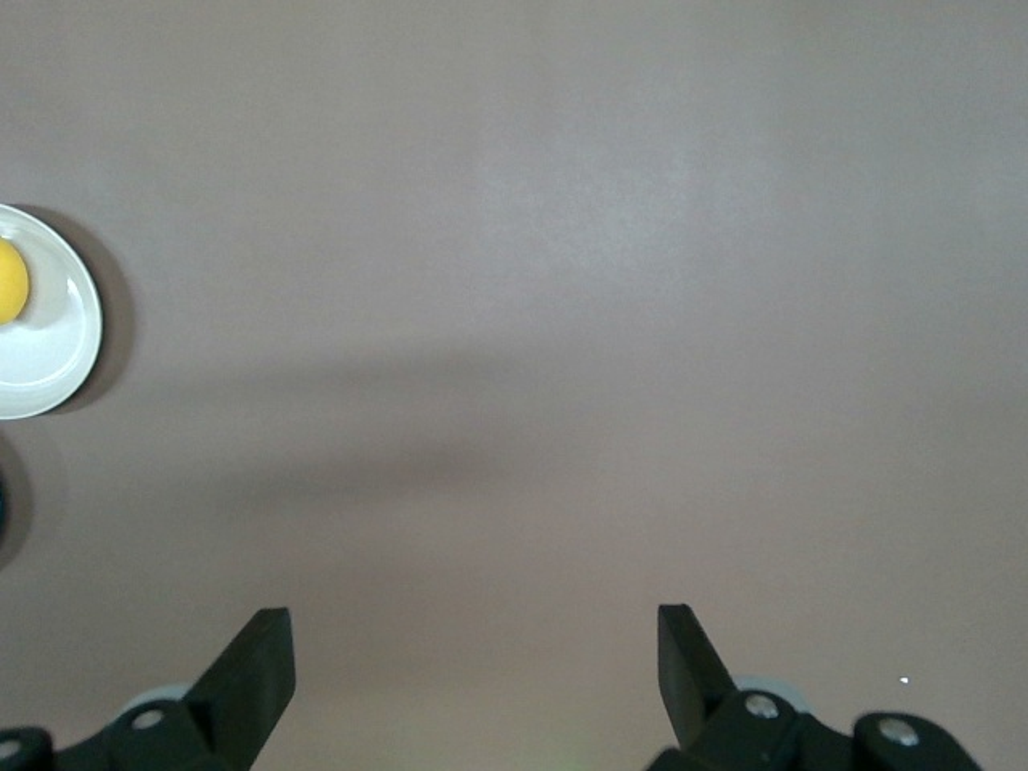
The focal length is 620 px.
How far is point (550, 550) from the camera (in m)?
0.621
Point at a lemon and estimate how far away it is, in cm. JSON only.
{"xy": [12, 265], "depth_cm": 53.1}
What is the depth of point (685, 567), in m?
0.627
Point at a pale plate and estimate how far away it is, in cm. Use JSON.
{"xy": [52, 344], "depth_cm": 57.3}
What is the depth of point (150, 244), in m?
0.572
